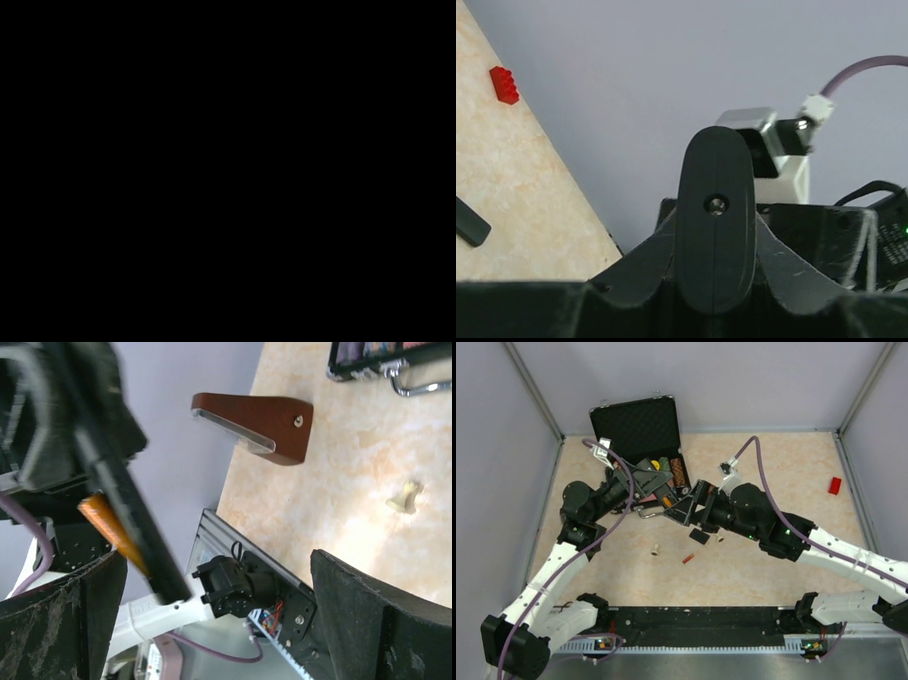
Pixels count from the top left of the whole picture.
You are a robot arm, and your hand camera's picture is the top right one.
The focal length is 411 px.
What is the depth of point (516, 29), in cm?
82.3
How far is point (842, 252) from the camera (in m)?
0.20
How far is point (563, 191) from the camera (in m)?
0.76
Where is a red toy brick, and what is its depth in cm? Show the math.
Position in the image: (504, 85)
Edge pixels: (498, 66), (511, 104)
Span in the image = sqrt((511 - 498)**2 + (104 - 66)**2) = 40 px
True span ~ 7.1 cm
Distance from the camera = focal length * true span / span in the image = 411 * 7.1 / 40 = 73.0 cm
